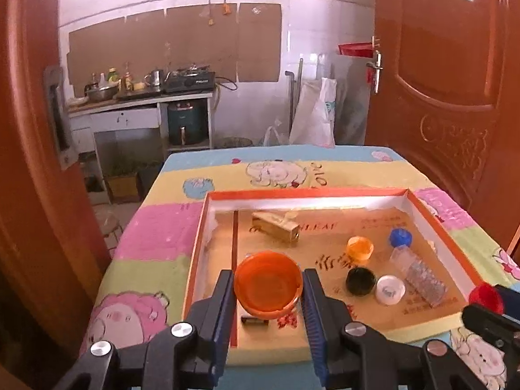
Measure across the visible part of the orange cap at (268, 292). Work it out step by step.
True size ≈ 3.0 cm
Endpoints: (268, 250), (268, 319)
Size in pixels = 319 − 250 = 69 px
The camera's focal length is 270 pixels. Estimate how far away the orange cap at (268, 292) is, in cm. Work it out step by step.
Depth = focal length × true size ÷ size in pixels = 270 × 3.0 ÷ 69 = 11.7 cm
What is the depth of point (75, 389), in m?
0.045
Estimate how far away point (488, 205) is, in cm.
54.3
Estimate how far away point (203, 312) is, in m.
0.088
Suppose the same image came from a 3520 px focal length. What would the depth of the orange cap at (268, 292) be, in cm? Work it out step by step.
Depth = focal length × true size ÷ size in pixels = 3520 × 3.0 ÷ 69 = 153.0 cm
